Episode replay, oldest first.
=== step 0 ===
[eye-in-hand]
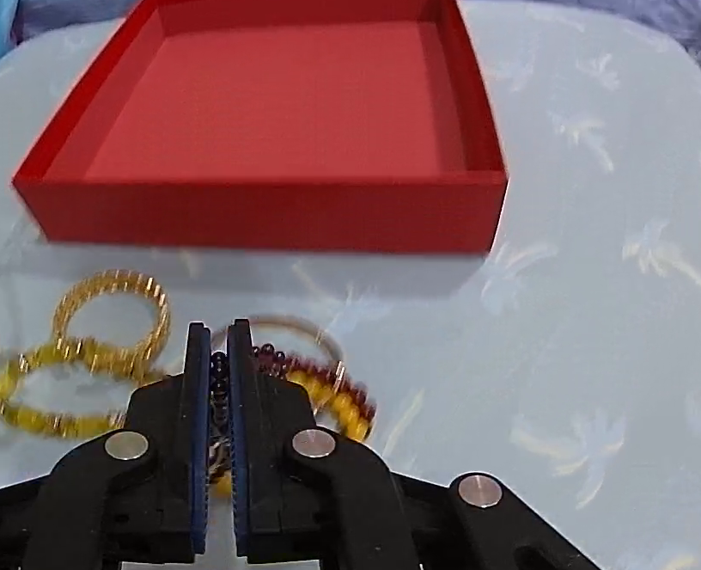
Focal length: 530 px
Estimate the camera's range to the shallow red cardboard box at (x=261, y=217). About 9.3 inches.
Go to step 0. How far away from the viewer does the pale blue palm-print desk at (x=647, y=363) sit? About 8.6 inches.
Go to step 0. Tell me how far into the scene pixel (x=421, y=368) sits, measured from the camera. About 8.8 inches.
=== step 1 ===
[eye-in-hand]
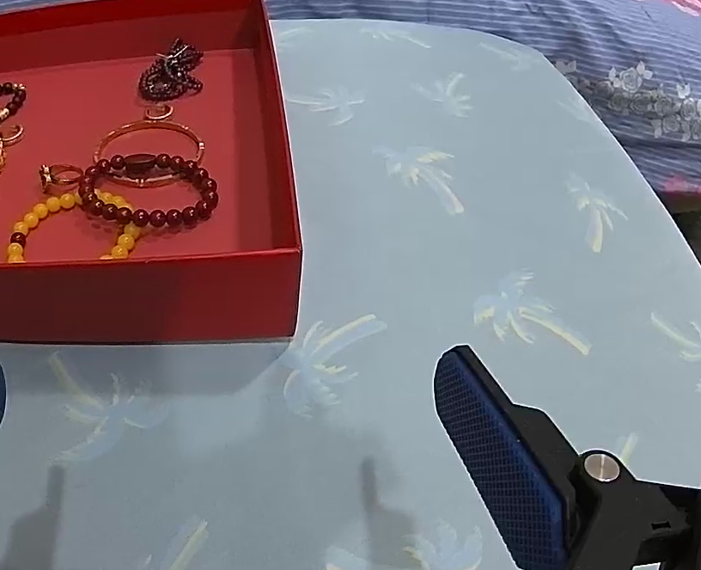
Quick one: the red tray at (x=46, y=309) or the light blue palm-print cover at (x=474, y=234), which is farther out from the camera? The light blue palm-print cover.
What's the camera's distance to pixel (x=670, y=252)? About 10.2 inches.
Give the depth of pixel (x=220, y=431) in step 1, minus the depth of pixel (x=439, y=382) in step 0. -1.6 inches.
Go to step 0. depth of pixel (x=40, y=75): About 15.2 inches.
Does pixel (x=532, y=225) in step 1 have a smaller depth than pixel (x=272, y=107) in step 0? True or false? True.
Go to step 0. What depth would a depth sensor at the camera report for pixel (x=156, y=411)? About 3.5 inches.
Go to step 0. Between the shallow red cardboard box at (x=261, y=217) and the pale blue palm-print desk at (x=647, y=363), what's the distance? About 7.6 inches.
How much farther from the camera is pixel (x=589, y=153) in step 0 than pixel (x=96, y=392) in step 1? 4.5 inches.
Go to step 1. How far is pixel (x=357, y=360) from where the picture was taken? About 8.0 inches.
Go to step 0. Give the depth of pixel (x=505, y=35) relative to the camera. About 14.8 inches.
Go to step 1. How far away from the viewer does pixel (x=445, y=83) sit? About 13.2 inches.
